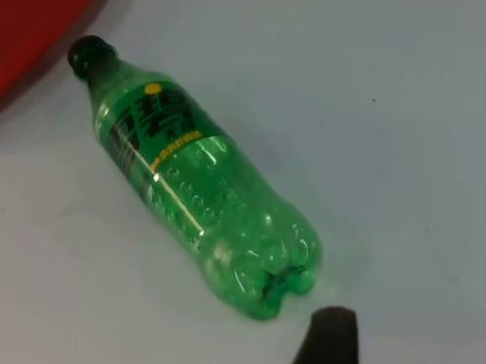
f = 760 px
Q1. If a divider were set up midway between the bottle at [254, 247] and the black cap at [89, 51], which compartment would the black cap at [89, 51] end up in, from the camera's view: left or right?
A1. Left.

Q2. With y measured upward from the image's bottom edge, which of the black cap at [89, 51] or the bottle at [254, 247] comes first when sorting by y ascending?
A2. The bottle.

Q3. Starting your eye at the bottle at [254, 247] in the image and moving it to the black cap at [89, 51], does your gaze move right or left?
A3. Left.

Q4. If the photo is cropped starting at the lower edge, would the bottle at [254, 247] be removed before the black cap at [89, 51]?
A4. Yes.

